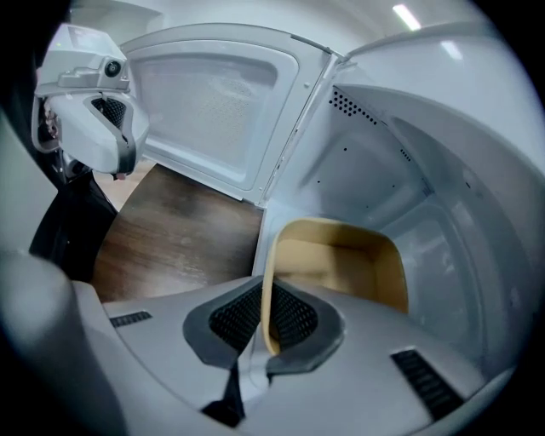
A straight line from the dark wood-grain table near [179, 229] to the container near [341, 264] would be 239 mm long.
From where the picture was taken, the dark wood-grain table near [179, 229] is about 180 mm away.
Seen from the camera, the container near [341, 264] lies at a depth of 140 mm.
Seen from the camera, of pixel [355, 111] and pixel [203, 169] the further one is pixel [203, 169].
In camera coordinates, pixel [193, 203] has a depth of 212 mm.
The z-distance from the camera to pixel [229, 232] is 209 mm.
Looking through the camera, pixel [224, 273] is about 172 mm away.
In camera coordinates, pixel [216, 177] has a depth of 212 mm.
